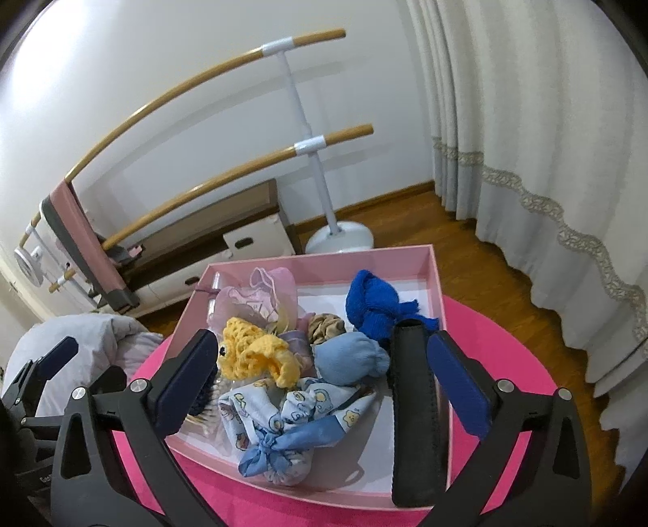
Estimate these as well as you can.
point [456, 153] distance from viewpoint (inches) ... 42
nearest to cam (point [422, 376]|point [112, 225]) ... point [422, 376]
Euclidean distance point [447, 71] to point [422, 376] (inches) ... 47
